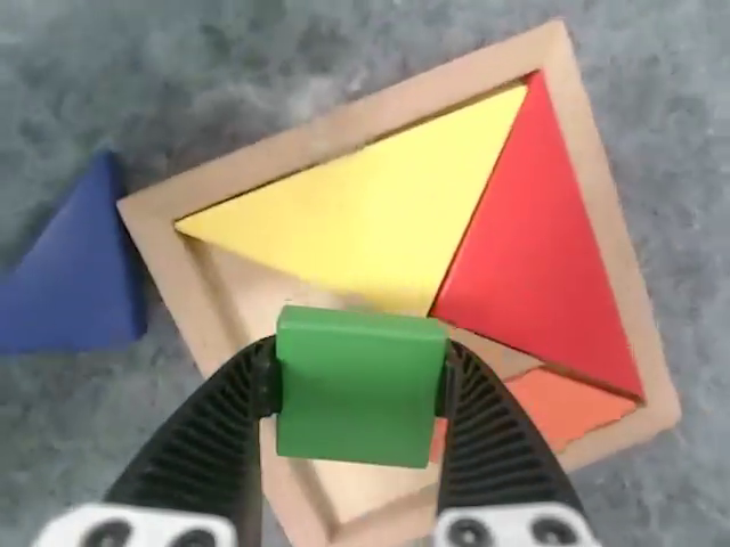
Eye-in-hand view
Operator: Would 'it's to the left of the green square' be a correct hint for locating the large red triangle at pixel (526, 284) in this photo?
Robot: No
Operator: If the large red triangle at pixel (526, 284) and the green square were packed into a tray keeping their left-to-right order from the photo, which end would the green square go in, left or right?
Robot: Left
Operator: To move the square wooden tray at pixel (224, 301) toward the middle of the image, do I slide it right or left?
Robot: Right
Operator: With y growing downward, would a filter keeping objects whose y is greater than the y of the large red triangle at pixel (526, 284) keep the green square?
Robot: Yes
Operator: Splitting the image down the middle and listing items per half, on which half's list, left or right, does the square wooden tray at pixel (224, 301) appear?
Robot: Left
